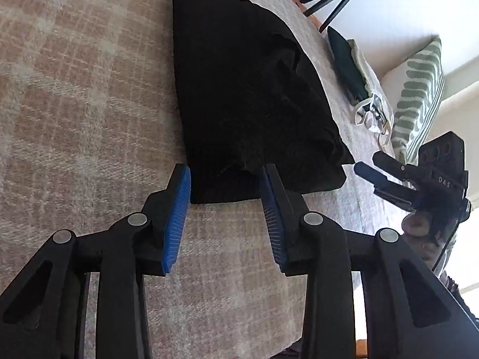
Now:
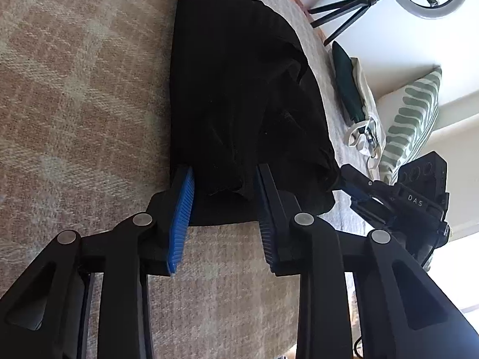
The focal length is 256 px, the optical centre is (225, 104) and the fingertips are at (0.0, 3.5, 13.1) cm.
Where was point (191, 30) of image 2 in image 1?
[189, 37]
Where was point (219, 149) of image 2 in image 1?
[226, 135]
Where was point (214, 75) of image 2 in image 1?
[214, 73]
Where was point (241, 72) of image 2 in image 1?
[239, 68]
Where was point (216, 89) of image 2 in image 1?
[218, 85]
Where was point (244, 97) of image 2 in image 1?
[243, 89]
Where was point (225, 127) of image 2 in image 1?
[229, 116]
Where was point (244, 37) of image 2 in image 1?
[237, 37]
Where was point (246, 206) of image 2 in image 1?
[256, 184]
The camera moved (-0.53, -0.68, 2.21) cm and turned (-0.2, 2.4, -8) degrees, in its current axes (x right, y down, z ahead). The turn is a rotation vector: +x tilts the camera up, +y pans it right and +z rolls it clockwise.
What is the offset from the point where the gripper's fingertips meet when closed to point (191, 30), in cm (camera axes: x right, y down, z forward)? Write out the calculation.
In image 1: (189, 37)
Lens distortion: small
With the camera's turn undone = (189, 37) rotated by (0.2, -2.4, 8) degrees = (188, 30)
Shift in x = 188 - 191 = -3 px, too small to triangulate
Depth by eye: about 16.8 cm
Right of the camera: about -2.3 cm
Down from the camera: about -5.0 cm
From the fingertips = (right, down, depth) - fingertips = (-2.3, -5.0, 16.8) - (0.0, 3.5, 13.1) = (-2.3, -8.5, 3.7) cm
If I closed now, would that point be between the fingertips? no
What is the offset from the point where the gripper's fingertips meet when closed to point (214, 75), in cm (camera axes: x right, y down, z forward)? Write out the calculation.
In image 1: (214, 73)
Lens distortion: small
With the camera's turn undone = (214, 73) rotated by (0.2, -2.4, 8) degrees = (208, 70)
Shift in x = 208 - 214 = -6 px, too small to triangulate
Depth by eye: about 16.6 cm
Right of the camera = (x - centre x) * depth / focal length = (214 - 225) * 16.6 / 256 = -0.7 cm
Down from the camera = (y - centre y) * depth / focal length = (75 - 104) * 16.6 / 256 = -1.9 cm
From the fingertips = (right, down, depth) - fingertips = (-0.7, -1.9, 16.6) - (0.0, 3.5, 13.1) = (-0.7, -5.4, 3.5) cm
If I closed now, would that point be between the fingertips? no
